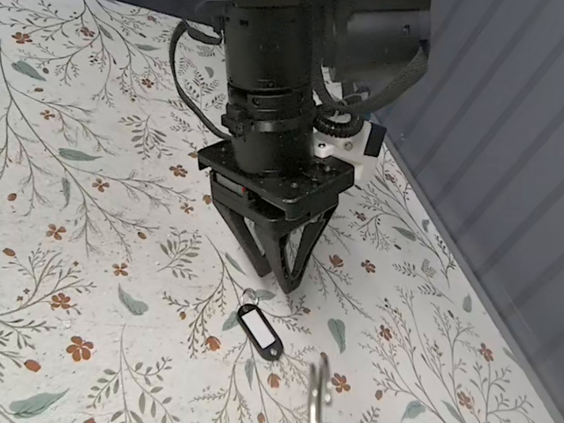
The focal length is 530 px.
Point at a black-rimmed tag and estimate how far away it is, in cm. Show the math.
Location: (255, 321)
Endpoints: (243, 304), (278, 358)
Size in the image = √((278 - 243)² + (358 - 304)²) = 64 px
True size ≈ 4.9 cm
Distance = focal length × true size / size in the image = 530 × 4.9 / 64 = 40.6 cm
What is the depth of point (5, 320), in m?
0.34
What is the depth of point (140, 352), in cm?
36.9
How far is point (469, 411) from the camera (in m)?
0.48
